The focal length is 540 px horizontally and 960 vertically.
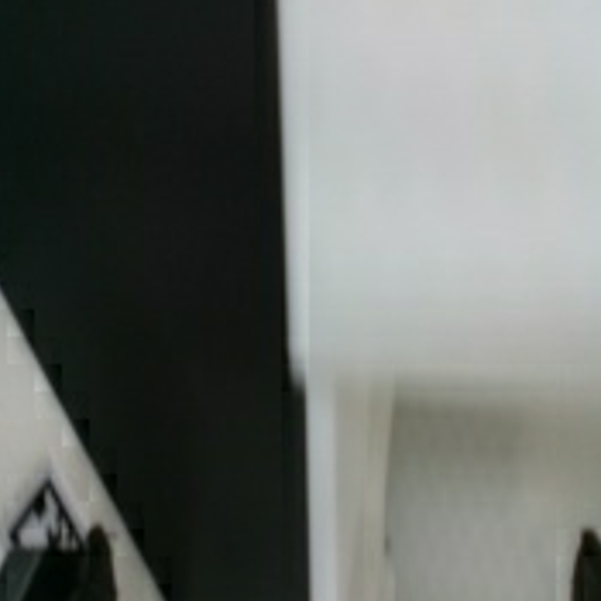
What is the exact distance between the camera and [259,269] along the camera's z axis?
0.176 metres

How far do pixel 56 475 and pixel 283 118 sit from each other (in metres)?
0.107

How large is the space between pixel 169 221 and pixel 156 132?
1.7cm

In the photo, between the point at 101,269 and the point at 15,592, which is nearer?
the point at 15,592

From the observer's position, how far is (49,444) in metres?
0.195

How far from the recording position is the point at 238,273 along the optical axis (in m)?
0.178

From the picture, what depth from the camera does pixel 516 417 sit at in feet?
0.534

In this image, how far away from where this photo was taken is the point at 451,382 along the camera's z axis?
166 mm

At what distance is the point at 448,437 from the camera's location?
0.555ft

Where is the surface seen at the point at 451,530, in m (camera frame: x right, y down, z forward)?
(0.049, 0.042, 0.175)

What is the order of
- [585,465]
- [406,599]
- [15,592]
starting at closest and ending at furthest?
[15,592] → [585,465] → [406,599]

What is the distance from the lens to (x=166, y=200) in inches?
7.06

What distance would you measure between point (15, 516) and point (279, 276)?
0.095 meters

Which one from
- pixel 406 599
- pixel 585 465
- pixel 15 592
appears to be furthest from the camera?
pixel 406 599

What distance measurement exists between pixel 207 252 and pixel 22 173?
6.8 cm

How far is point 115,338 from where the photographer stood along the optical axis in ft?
0.637

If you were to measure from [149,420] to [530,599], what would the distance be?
134mm

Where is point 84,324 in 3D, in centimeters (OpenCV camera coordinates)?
(-7.7, 0.5, 19.6)

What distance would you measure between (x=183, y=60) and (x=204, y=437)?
73mm

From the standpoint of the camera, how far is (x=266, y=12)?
0.525 feet

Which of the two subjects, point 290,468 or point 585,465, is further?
point 290,468

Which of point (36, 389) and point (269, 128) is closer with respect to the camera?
point (269, 128)

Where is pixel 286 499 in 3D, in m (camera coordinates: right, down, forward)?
(-0.005, 0.039, 0.190)
